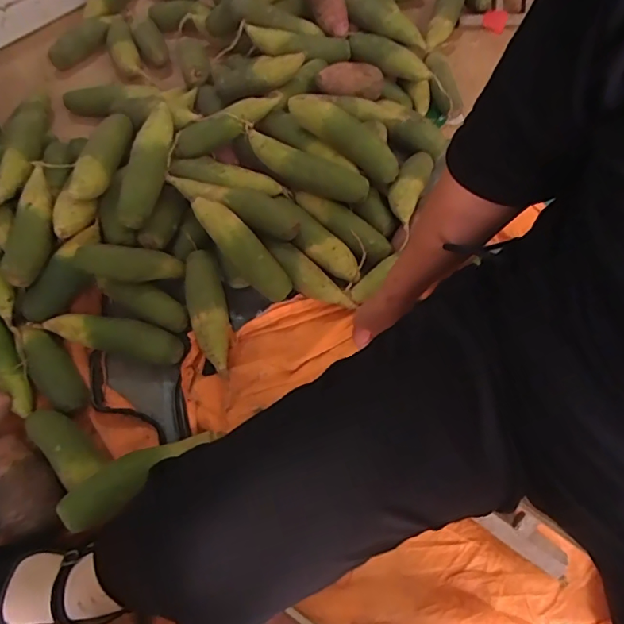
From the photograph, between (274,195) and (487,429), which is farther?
(274,195)

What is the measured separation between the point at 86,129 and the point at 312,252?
0.588 m

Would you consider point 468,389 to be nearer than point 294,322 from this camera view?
Yes

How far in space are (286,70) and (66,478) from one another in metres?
0.785

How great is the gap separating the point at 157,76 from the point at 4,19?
401 millimetres

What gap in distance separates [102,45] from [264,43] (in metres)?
0.420

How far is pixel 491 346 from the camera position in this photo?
0.363 metres

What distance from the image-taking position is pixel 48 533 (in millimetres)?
599

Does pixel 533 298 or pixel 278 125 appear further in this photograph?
pixel 278 125

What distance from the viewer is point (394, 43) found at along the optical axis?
95.4 cm

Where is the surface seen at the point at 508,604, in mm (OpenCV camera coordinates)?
(240, 358, 584)

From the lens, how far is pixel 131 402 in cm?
72.3

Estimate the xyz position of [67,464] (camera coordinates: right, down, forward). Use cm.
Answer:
(-32.5, 20.3, 63.5)

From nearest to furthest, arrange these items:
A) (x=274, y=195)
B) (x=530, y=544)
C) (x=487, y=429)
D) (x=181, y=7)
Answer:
1. (x=487, y=429)
2. (x=530, y=544)
3. (x=274, y=195)
4. (x=181, y=7)

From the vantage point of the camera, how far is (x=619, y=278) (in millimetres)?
260

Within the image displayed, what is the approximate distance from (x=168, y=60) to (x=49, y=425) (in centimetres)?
86.8

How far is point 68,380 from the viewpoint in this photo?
27.60 inches

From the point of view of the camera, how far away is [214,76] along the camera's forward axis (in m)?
1.001

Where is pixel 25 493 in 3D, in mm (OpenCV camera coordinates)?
(-367, 232, 611)

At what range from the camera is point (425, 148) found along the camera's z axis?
0.937 meters

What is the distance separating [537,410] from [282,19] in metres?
0.930

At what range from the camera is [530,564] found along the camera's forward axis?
618mm

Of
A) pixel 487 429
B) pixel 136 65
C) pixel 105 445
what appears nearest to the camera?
pixel 487 429
